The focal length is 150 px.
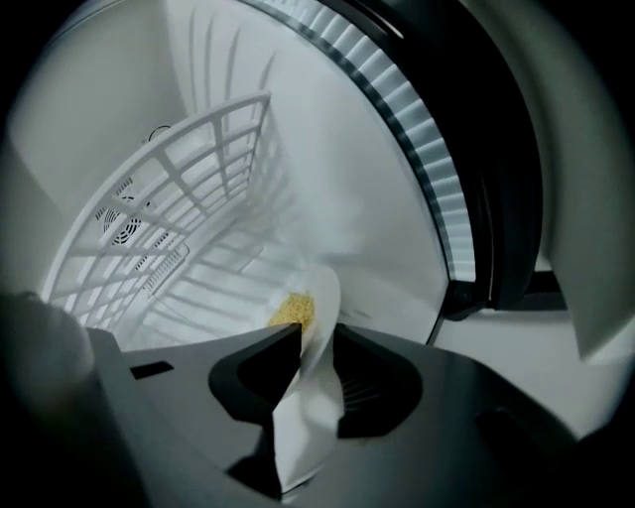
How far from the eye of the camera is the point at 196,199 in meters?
0.12

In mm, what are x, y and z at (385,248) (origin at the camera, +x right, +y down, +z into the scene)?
(51, -3, 107)

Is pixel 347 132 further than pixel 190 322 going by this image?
No

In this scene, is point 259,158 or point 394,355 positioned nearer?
point 394,355

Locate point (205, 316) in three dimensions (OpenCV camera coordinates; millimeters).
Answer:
(-167, 96, 185)

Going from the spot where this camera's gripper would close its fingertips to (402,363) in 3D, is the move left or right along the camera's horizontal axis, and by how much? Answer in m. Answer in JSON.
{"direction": "right", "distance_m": 0.045}

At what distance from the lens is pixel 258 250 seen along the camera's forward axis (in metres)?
0.23

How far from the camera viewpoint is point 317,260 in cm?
21.6

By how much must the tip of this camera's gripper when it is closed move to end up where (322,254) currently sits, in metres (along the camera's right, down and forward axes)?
(0.014, -0.050, 0.081)

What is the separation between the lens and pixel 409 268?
4.01 inches

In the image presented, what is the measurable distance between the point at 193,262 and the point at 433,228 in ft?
0.88

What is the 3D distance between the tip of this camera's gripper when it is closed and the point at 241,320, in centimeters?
16.1

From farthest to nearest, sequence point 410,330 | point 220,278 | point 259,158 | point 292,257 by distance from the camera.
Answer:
point 292,257, point 220,278, point 259,158, point 410,330

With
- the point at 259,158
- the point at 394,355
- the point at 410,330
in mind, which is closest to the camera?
the point at 394,355

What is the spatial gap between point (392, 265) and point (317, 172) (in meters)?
0.09

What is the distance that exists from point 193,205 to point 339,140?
0.14m

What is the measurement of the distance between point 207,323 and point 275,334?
0.597 feet

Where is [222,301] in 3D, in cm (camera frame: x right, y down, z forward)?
(-14.2, 7.3, 19.8)

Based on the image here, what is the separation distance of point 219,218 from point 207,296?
11.6cm

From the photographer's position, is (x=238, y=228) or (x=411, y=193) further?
(x=238, y=228)

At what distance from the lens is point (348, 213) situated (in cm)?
10.7

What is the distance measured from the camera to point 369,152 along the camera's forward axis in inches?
2.58

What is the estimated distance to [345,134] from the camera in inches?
2.57

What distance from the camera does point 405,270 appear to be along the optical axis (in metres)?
0.10

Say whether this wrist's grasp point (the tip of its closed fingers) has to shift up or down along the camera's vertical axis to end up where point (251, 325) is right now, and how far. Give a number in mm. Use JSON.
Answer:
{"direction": "down", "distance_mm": 63}

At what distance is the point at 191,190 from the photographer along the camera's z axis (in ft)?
0.32

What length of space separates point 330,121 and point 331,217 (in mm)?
71
